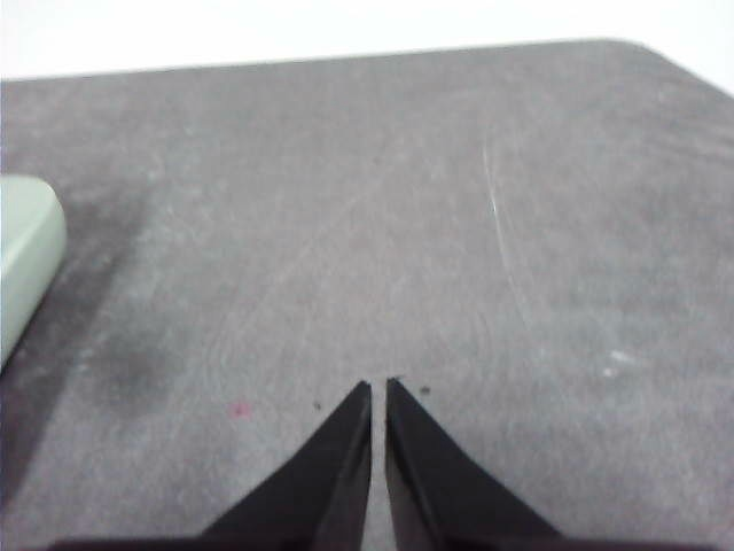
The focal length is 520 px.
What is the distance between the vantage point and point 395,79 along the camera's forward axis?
0.59 metres

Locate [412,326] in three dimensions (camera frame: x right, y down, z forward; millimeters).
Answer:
(20, 29, 286)

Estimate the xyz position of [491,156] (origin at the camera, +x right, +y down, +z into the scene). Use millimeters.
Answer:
(98, -100, 440)

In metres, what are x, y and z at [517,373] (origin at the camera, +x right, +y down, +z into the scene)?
(0.071, 0.050, 0.259)

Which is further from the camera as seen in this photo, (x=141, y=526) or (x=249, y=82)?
(x=249, y=82)

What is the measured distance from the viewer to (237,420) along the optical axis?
241mm

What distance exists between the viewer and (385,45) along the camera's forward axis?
0.66 meters

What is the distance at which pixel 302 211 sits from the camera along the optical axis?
0.38m

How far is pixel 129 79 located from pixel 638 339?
1.990 feet

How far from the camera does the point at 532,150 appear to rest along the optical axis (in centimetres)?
44.6

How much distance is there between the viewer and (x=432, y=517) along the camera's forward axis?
0.07 metres

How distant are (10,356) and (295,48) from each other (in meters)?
0.50

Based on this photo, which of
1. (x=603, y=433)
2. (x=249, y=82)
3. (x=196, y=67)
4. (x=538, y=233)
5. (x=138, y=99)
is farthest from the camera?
(x=196, y=67)

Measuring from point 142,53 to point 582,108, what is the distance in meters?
0.51

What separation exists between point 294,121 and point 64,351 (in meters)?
0.31

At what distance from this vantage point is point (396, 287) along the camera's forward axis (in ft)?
1.02

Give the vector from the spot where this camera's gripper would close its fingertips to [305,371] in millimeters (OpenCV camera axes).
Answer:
(-37, 20, 140)

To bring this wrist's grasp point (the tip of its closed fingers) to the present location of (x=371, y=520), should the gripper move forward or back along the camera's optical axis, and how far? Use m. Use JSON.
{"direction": "forward", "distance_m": 0.081}

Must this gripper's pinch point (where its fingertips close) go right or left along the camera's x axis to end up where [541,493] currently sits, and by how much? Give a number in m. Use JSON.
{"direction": "right", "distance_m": 0.066}

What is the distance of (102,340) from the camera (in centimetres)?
28.3

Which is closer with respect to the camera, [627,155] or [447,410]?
[447,410]

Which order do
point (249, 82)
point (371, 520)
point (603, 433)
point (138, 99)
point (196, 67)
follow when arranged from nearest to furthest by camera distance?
1. point (371, 520)
2. point (603, 433)
3. point (138, 99)
4. point (249, 82)
5. point (196, 67)

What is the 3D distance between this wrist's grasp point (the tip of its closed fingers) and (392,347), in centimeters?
15.2

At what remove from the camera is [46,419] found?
0.800 ft

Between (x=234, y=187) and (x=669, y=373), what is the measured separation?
0.32 m

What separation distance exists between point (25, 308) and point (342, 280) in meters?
0.17

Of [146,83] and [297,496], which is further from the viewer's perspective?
[146,83]
